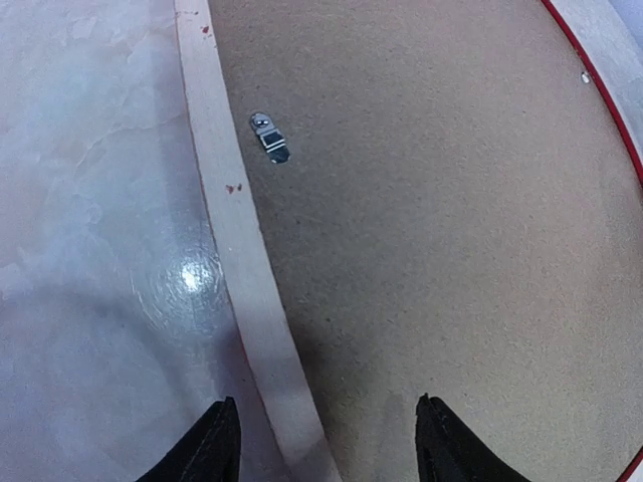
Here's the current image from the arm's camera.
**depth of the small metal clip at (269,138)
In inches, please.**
5.4 inches

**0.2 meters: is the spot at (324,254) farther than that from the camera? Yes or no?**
no

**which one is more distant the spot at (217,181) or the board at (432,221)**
the board at (432,221)

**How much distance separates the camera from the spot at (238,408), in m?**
0.115 meters

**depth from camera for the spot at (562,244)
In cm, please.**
16.0 centimeters

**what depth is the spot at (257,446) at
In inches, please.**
4.5 inches

